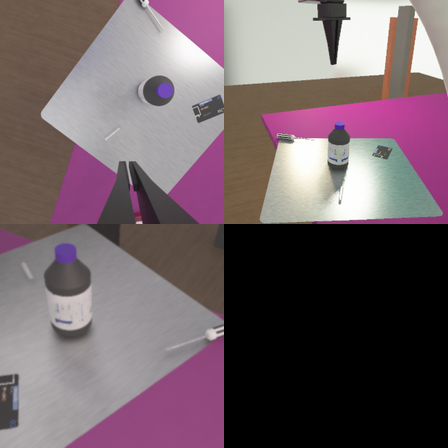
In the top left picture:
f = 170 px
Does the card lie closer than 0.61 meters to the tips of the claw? Yep.
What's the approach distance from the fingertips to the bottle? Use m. About 0.207 meters.
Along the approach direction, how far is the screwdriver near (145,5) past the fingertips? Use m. About 0.308 meters.
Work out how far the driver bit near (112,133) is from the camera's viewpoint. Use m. About 0.473 meters.
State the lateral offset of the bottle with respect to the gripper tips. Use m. Right 0.074 meters.
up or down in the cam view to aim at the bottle Up.
